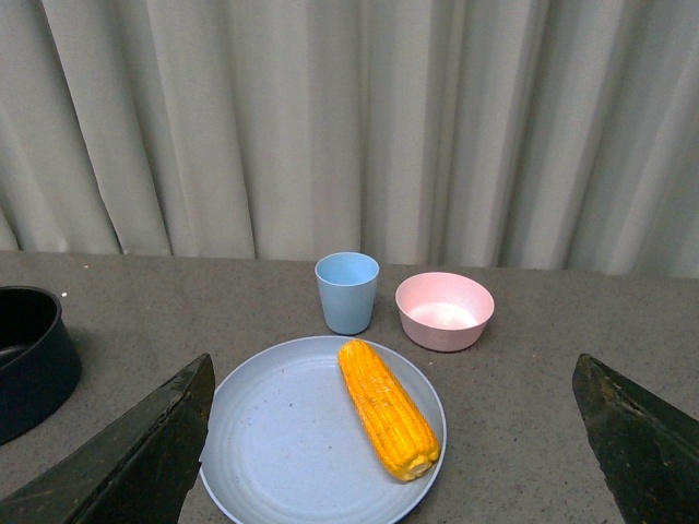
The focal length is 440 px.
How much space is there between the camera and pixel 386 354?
0.476 metres

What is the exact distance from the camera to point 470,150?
2.061 feet

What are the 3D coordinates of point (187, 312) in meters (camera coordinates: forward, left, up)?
(0.593, 0.223, -0.062)

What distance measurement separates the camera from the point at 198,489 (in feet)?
1.218

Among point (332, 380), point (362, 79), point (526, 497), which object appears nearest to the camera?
point (526, 497)

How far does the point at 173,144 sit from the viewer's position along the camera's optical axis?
0.628m

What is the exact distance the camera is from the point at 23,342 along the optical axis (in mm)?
523

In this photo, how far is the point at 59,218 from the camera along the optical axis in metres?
0.703

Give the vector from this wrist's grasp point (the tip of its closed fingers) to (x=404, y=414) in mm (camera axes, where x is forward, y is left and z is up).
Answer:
(278, -40, -106)

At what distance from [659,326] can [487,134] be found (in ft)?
1.110

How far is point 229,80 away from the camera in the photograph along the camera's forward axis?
1.891 ft

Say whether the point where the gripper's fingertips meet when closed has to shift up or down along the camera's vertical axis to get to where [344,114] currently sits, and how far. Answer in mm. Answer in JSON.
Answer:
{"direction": "up", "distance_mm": 230}

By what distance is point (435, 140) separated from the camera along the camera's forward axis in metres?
0.608

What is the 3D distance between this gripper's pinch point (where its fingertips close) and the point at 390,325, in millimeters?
471

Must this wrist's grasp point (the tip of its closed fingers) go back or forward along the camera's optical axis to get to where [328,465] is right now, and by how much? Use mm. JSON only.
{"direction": "forward", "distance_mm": 287}

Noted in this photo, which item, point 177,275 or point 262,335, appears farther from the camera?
point 177,275

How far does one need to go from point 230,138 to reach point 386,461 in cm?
46.6

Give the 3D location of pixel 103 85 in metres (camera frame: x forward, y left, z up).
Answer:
(0.570, 0.327, 0.241)

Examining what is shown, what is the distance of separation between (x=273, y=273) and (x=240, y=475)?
0.348m

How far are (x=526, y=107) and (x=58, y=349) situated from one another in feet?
2.116

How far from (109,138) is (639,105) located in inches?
28.58

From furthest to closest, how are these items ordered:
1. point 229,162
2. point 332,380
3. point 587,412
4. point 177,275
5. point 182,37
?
point 177,275 → point 229,162 → point 182,37 → point 332,380 → point 587,412

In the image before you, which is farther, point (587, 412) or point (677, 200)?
point (677, 200)

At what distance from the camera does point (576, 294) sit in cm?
62.6

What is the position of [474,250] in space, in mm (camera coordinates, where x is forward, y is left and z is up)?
(693, -198, 27)

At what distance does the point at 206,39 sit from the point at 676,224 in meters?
0.706

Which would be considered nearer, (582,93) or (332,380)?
(332,380)
